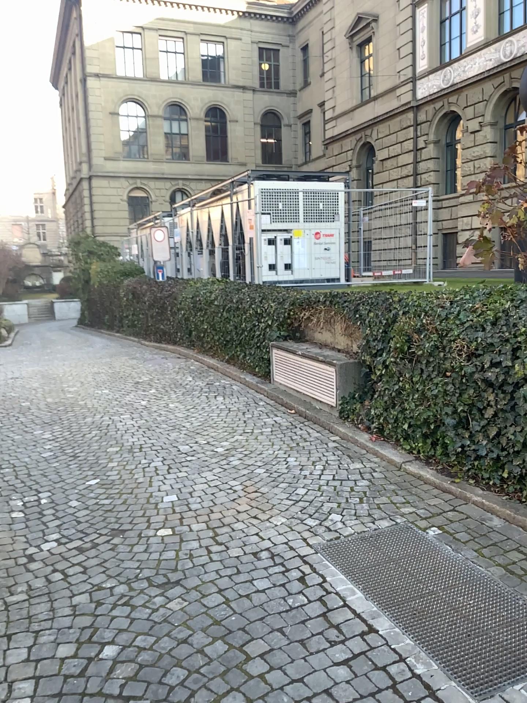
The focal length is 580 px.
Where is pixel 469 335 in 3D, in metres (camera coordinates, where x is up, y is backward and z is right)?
(0.06, -4.04, 1.43)

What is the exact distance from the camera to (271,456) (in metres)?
4.87

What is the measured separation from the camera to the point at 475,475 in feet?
12.9

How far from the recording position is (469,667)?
2.30 m

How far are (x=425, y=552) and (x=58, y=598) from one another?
193 centimetres

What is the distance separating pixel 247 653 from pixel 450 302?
2914 mm

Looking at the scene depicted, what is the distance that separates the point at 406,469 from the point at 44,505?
2621 millimetres

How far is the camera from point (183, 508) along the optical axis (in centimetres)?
393

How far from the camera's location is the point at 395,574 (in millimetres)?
2988

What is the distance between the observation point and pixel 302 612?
2.71 meters

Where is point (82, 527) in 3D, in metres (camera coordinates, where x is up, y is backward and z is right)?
(-1.16, -3.69, -1.14)

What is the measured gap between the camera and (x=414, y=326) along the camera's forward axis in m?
4.55

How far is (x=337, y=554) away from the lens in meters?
3.21

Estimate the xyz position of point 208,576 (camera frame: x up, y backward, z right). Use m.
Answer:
(-1.22, -3.05, -0.28)

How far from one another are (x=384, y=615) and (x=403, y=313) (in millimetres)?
2686

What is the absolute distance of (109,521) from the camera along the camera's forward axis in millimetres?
3766

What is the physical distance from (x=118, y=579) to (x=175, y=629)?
1.86 feet
